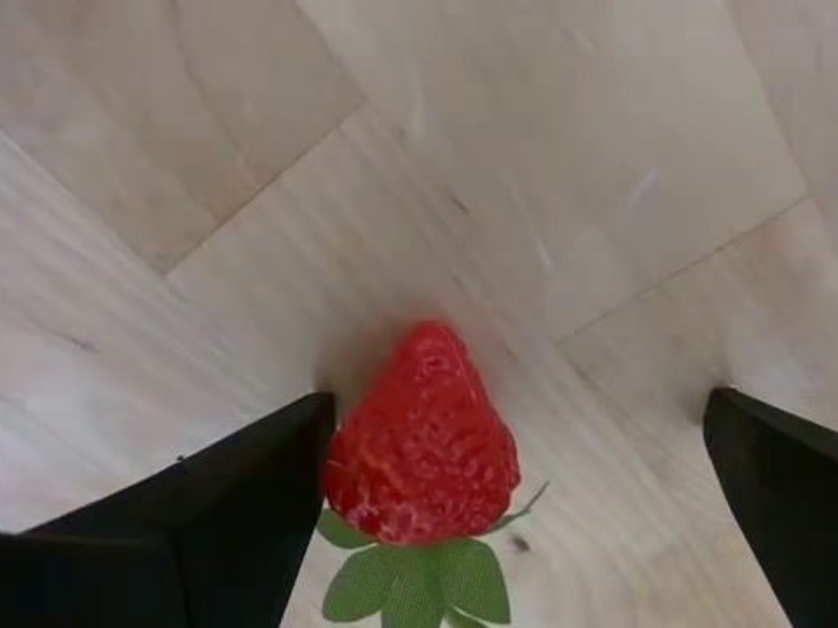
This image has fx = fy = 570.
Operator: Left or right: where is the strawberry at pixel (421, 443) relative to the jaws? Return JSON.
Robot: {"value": "left"}
